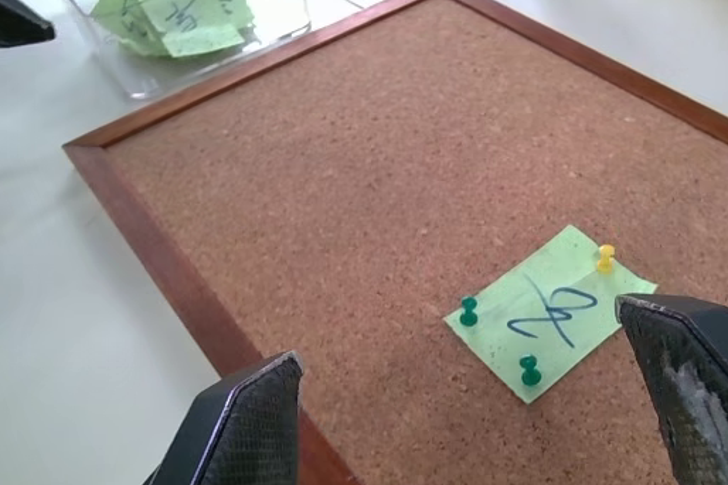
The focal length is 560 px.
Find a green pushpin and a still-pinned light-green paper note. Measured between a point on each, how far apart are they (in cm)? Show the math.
Green pushpin: at (531, 376), depth ~ 23.5 cm
Still-pinned light-green paper note: at (547, 310), depth ~ 25.6 cm
Difference across the image ~ 3.1 cm
Depth difference = 25.6 - 23.5 = 2.1 cm
Total distance = sqrt(difference across the image**2 + depth difference**2) = sqrt(3.1**2 + 2.1**2) = 3.7 cm
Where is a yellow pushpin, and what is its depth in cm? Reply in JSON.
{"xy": [606, 252], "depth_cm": 26.6}
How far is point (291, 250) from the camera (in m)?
0.27
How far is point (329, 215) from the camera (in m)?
0.28
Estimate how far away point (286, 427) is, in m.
0.10
